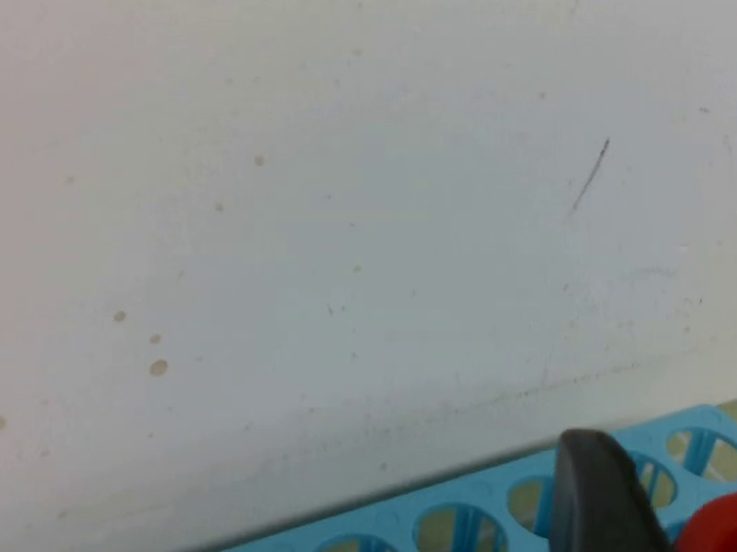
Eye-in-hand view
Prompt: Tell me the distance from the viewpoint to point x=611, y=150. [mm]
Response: Estimated at 282 mm.

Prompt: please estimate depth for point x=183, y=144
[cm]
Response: Estimated at 22.1 cm.

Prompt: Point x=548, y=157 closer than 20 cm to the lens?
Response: No.

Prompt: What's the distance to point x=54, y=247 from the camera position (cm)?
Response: 22.3 cm from the camera.

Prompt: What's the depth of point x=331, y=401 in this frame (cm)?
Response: Close to 29.1 cm.

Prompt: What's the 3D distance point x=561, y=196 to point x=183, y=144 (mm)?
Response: Looks like 130 mm.

